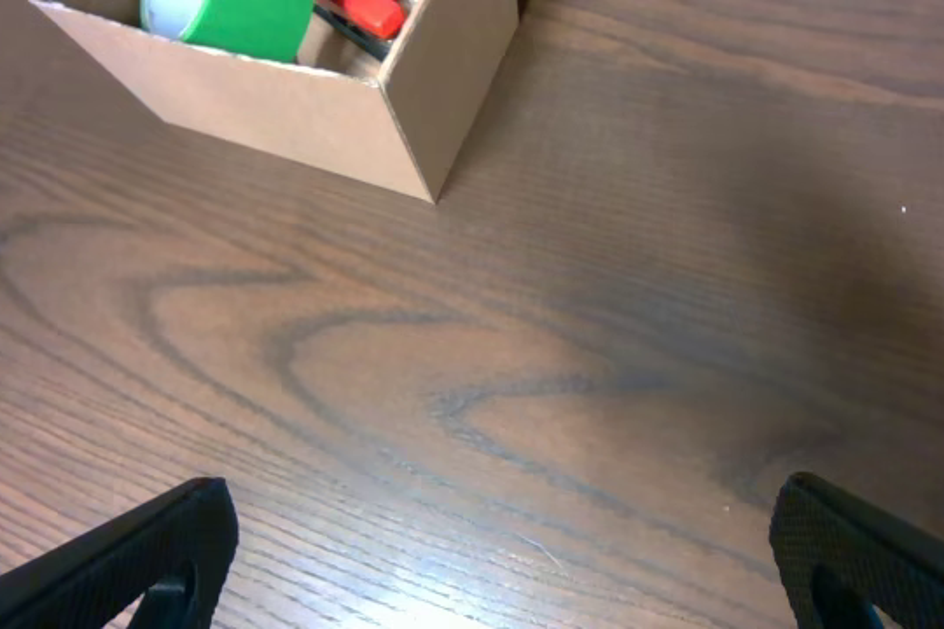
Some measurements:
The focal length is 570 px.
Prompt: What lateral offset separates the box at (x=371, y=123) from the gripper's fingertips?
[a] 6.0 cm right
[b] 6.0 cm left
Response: [b] 6.0 cm left

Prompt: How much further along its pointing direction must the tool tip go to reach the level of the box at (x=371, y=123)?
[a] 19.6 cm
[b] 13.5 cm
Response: [a] 19.6 cm

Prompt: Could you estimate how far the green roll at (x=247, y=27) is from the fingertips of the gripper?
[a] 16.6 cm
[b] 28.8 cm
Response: [b] 28.8 cm

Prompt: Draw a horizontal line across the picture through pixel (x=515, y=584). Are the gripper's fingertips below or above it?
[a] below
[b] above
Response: [b] above

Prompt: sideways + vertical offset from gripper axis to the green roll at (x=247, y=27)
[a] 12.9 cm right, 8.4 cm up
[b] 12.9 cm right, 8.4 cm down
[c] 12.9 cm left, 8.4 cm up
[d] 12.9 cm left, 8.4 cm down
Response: [c] 12.9 cm left, 8.4 cm up

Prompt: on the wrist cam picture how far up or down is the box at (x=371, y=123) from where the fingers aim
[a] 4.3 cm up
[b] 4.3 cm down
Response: [a] 4.3 cm up

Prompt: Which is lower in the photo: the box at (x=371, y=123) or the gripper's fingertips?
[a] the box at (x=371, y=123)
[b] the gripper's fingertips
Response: [b] the gripper's fingertips

